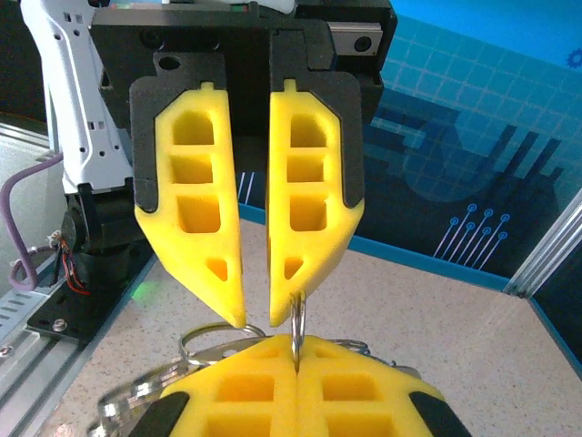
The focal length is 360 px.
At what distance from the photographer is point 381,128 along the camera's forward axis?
0.657m

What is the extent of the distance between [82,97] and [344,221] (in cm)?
36.5

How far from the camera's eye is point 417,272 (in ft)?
2.309

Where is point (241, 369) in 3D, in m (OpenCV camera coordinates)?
(-0.010, 0.030, 0.072)

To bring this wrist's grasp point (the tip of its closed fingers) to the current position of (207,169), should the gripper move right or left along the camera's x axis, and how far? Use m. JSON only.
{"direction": "left", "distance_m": 0.025}

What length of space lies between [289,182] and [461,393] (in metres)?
0.506

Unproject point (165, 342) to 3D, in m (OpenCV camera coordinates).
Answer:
(-0.151, 0.144, 0.424)

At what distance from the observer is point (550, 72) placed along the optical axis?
1.916 ft

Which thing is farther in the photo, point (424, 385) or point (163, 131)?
point (163, 131)

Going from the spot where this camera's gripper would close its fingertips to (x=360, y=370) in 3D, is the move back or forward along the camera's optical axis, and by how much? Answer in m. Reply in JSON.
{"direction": "back", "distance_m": 0.022}

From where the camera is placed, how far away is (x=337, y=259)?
0.103 meters

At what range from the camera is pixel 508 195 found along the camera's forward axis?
0.700 metres

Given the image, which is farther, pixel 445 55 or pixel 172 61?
pixel 445 55

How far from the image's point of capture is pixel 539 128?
630mm

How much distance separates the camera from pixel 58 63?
344 millimetres

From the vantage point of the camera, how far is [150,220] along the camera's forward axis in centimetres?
9.1

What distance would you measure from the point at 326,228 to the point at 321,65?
5.0 centimetres

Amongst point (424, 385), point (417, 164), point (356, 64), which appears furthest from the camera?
point (417, 164)

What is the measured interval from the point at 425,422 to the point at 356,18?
122 millimetres

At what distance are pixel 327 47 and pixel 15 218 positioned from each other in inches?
23.50

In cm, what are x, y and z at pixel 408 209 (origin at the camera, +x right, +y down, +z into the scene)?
(24.1, -2.5, 73.6)

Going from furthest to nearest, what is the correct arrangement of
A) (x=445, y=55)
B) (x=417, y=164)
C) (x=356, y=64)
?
(x=417, y=164), (x=445, y=55), (x=356, y=64)

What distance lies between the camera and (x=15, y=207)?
0.546 meters

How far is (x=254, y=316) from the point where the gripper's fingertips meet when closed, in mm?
417

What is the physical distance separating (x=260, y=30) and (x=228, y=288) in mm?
77

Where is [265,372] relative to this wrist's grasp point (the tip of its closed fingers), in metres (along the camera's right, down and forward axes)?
(-0.007, -0.005, -0.022)
